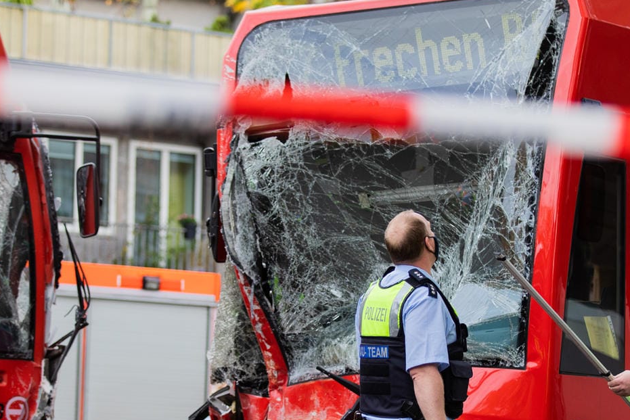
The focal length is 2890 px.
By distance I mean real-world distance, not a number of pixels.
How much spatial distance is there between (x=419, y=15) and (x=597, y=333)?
7.22 feet

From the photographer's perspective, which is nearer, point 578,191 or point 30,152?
point 578,191

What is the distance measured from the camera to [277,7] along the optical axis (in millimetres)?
17561

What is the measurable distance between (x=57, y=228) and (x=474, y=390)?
5769 mm

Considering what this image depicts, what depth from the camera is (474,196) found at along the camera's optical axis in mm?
14651

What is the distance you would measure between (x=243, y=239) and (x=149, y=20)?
37119mm

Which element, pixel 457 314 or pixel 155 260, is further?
pixel 155 260

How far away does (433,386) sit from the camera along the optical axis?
1181 cm

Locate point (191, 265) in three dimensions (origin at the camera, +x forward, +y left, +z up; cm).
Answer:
(4893, 209, -94)

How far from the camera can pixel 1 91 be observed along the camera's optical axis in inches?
717

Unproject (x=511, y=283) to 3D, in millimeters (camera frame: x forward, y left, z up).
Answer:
(14133, -960, -357)

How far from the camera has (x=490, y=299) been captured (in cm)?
1424

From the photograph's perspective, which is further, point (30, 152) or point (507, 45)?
point (30, 152)

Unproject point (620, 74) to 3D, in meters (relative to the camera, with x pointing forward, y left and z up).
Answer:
(14.64, -1.55, 0.69)

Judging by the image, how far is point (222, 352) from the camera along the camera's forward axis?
17746mm

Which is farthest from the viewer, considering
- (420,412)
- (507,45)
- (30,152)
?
(30,152)

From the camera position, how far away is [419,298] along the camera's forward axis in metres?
12.1

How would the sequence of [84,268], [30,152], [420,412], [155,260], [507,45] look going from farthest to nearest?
[155,260] → [84,268] → [30,152] → [507,45] → [420,412]

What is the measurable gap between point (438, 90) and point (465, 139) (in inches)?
19.4

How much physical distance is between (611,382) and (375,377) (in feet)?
3.55

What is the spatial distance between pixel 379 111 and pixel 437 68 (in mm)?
524

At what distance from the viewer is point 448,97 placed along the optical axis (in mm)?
15013

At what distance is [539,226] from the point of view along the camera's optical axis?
13949 mm
